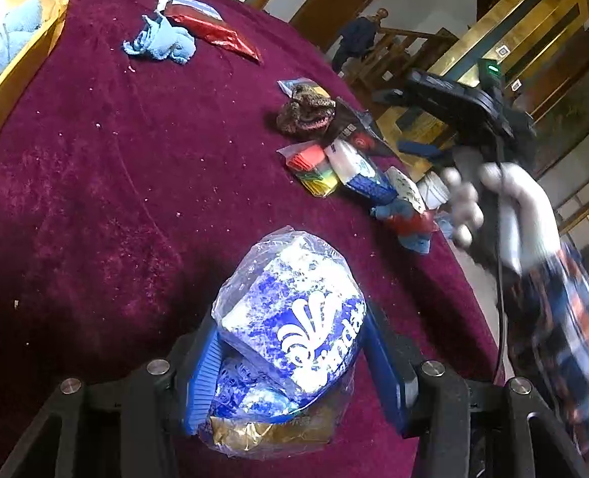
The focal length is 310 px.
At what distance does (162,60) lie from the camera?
9.98 inches

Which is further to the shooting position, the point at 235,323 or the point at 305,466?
the point at 305,466

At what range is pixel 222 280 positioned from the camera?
0.541ft

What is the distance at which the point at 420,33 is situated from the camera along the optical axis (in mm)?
2659

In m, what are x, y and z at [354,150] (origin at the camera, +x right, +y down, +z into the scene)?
(0.057, -0.083, 0.279)

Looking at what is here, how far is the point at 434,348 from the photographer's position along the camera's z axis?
25.6 centimetres

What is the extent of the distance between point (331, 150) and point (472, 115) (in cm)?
13.8

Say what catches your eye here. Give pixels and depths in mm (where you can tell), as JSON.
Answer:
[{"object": "maroon tablecloth", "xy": [123, 182], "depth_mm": 156}, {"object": "blue towel", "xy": [12, 33]}, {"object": "blue-and-white tissue pack", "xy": [299, 313], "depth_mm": 98}, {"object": "gold box", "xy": [47, 25]}, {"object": "red pouch", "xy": [219, 28], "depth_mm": 341}]

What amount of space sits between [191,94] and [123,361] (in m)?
0.233

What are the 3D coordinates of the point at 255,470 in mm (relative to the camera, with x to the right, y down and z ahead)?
(-18, 106, 112)

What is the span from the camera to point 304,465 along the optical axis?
0.127m

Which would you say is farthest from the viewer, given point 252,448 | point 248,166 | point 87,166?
point 248,166

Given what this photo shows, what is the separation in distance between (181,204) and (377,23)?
11.261 feet

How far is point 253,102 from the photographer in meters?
0.314

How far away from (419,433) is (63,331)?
131 mm

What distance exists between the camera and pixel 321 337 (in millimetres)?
96

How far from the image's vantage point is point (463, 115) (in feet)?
0.754

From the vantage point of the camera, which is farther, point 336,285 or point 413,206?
point 413,206
